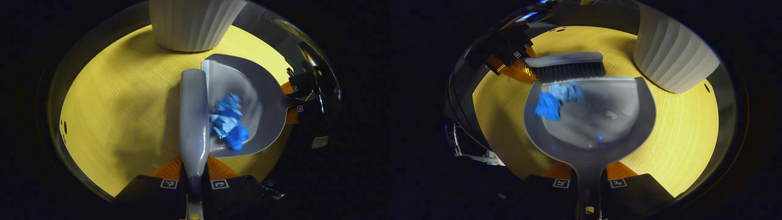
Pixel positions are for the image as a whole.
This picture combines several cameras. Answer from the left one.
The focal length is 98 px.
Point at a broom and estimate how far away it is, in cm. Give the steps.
Position in the image: (193, 116)
Opposite edges: (179, 145), (208, 143)
Span in pixels = √((208 − 179)² + (145 − 143)²) = 29 px
Physical span ≈ 3.2 cm
Distance from the camera = focal length × physical span ÷ span in pixels = 98 × 3.2 ÷ 29 = 10.8 cm
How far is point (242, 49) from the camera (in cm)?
20.2
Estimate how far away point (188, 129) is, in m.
0.102
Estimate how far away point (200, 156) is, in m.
0.092
